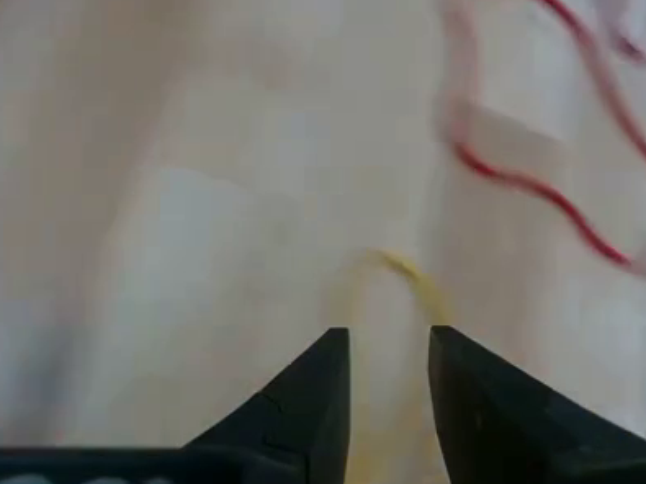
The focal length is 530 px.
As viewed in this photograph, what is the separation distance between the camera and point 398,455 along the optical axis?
0.147m

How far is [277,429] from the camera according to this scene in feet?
0.212

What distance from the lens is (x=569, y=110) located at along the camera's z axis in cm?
20.2

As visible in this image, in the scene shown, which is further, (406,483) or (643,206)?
(643,206)

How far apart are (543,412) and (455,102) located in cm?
14.0

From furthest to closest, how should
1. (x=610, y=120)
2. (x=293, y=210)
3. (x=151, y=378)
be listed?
(x=610, y=120)
(x=293, y=210)
(x=151, y=378)

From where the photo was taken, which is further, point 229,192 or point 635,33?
point 635,33

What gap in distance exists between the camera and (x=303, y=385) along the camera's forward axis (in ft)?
0.255

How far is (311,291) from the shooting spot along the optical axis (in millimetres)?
153

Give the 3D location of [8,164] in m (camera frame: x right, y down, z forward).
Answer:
(-0.081, -0.020, 0.140)

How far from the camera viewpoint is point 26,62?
14.8cm

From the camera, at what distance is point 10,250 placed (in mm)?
134

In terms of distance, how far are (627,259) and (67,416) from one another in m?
0.188

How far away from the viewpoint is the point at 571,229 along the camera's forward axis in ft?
0.611

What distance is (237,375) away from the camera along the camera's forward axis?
0.141m

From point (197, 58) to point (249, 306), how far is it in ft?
0.253

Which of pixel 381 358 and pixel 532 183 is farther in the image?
pixel 532 183

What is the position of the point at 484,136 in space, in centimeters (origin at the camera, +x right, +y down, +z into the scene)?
(5.8, -3.7, 18.6)

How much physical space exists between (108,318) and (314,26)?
0.371ft

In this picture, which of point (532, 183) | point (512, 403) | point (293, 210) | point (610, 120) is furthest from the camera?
point (610, 120)

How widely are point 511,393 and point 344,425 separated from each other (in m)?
0.027

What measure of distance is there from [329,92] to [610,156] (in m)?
0.115

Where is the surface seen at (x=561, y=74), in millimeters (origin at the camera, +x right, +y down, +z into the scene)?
(94, -66, 206)
